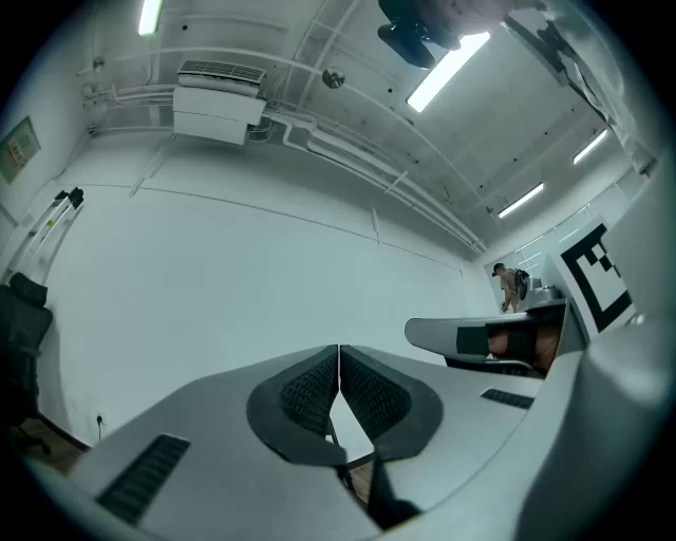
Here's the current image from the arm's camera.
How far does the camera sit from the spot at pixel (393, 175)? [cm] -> 180.7
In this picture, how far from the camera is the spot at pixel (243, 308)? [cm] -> 91.5
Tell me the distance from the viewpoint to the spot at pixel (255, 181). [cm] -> 138.5
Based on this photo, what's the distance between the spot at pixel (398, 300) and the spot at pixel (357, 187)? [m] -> 1.726
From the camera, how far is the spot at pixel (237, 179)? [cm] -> 128.6
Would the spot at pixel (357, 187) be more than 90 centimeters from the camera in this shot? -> yes
